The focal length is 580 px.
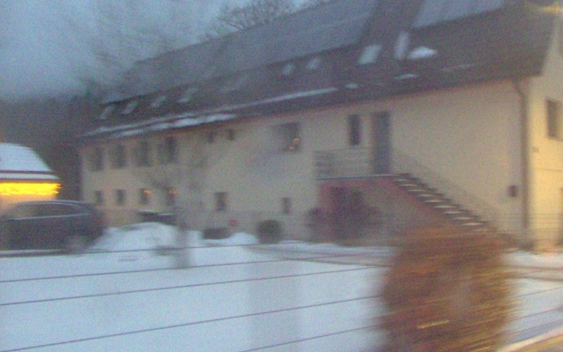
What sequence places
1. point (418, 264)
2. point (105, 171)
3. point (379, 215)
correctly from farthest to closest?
point (105, 171)
point (379, 215)
point (418, 264)

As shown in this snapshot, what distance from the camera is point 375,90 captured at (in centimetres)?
1931

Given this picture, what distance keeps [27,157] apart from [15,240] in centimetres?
1566

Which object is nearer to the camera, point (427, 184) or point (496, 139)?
point (496, 139)

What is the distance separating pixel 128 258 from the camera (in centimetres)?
1224

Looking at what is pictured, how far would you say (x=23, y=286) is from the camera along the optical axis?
8.14 metres

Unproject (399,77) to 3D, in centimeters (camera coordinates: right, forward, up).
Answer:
(392, 1910, 309)

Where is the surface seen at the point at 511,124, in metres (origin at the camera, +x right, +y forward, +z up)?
(6.73, 16.78, 1.44)

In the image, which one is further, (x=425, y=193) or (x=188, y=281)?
(x=425, y=193)

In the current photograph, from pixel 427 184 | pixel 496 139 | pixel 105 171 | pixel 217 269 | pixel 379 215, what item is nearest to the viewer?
pixel 217 269

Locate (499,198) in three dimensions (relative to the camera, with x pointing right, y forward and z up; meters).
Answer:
(6.47, 17.02, -0.63)

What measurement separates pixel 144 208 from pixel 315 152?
11.3 metres

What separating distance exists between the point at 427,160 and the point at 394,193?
1620 mm

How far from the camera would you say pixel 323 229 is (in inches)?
793

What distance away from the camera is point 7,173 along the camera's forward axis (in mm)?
28619

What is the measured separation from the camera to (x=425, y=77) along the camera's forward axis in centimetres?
1826

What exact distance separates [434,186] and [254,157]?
826 cm

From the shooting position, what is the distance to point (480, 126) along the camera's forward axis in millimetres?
17470

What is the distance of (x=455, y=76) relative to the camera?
1751 centimetres

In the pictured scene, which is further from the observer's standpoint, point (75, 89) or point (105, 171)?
point (105, 171)

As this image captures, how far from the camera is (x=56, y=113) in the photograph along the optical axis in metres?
10.8

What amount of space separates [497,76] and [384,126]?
15.6 ft

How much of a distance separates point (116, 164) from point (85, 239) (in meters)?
14.4
